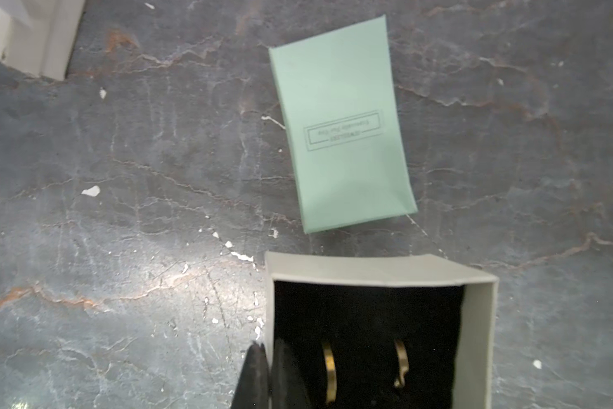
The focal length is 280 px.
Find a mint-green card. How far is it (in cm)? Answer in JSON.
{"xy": [342, 124], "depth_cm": 12.2}
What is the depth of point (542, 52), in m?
0.137
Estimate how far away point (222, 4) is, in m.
0.150
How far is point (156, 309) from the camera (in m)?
0.171
